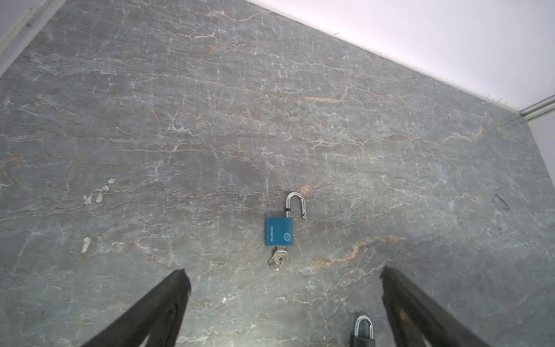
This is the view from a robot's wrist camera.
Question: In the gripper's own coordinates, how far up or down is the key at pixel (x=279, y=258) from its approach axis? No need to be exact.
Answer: down 12cm

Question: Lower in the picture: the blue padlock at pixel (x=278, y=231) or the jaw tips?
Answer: the jaw tips

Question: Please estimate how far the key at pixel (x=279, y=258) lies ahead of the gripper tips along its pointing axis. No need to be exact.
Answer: ~12cm

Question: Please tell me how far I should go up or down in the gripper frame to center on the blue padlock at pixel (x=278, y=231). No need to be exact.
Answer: down 10cm

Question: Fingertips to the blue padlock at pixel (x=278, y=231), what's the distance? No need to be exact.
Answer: ~17cm

